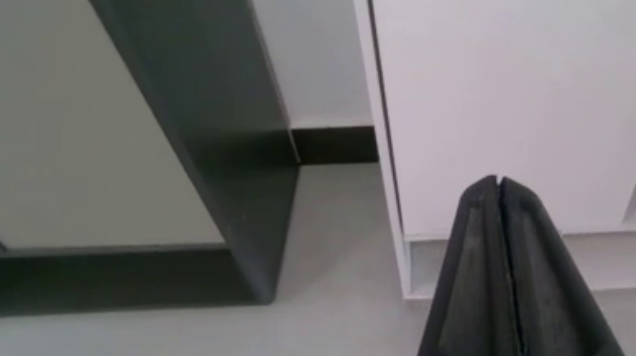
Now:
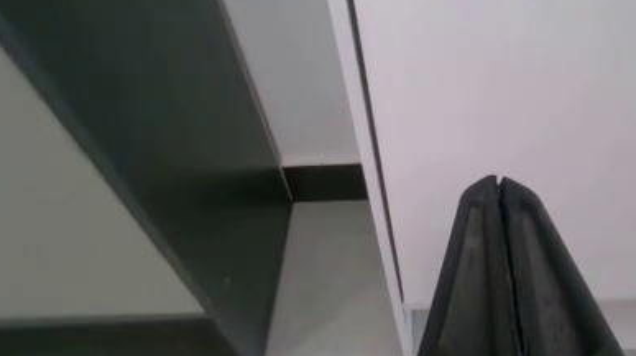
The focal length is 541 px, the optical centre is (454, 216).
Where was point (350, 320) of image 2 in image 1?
[355, 266]
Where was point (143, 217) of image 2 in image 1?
[176, 144]
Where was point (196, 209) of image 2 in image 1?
[218, 149]
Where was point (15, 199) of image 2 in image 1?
[68, 125]
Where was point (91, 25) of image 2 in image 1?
out of view
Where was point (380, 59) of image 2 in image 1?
out of view
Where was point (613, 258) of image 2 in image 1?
[589, 188]
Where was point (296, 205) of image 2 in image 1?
[303, 168]
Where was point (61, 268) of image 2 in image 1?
[101, 196]
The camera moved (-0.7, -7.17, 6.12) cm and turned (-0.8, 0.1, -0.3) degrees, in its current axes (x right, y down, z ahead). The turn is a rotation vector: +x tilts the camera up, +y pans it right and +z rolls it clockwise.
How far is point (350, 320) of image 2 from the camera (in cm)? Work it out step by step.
Same point in image 1: (355, 266)
Lens distortion: small
With the camera's turn undone = (355, 266) rotated by (0.8, -0.1, 0.3) degrees = (354, 258)
Disparity in y = 258 − 320 = -62 px
Pixels from centre = 258 − 216 = 42 px
Depth = (focal length × move down − pixels from centre × move ahead) / disparity = (541 × (-7.17) − 42 × 6.12) / (-62) = (-3878.97 − 257.04) / (-62) = -4136.01 / (-62) = 66.7 cm
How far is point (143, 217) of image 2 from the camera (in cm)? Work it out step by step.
Same point in image 1: (176, 144)
Lens distortion: small
With the camera's turn undone = (176, 144) rotated by (0.8, -0.1, 0.3) degrees = (175, 135)
Disparity in y = 135 − 217 = -82 px
Pixels from centre = 135 − 216 = -81 px
Depth = (focal length × move down − pixels from centre × move ahead) / disparity = (541 × (-7.17) − (-81) × 6.12) / (-82) = (-3878.97 − (-495.72)) / (-82) = -3383.25 / (-82) = 41.3 cm
